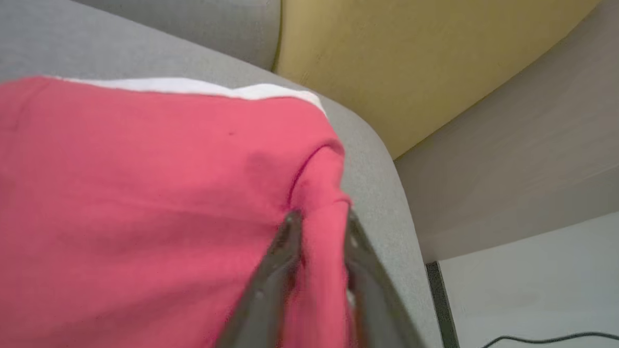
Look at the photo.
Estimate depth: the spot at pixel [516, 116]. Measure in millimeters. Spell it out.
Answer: three hundred ninety-eight millimetres
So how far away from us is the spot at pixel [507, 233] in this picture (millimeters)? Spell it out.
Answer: five hundred one millimetres
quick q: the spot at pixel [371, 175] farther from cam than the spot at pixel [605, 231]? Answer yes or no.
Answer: no
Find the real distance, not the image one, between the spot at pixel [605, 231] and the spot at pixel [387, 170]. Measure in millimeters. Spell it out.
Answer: four hundred eighty-nine millimetres
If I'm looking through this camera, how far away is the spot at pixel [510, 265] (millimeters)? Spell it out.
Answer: five hundred sixty-five millimetres
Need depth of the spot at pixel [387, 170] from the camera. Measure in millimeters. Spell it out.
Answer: three hundred fifteen millimetres
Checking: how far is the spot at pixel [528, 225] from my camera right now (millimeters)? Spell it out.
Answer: four hundred sixty-four millimetres
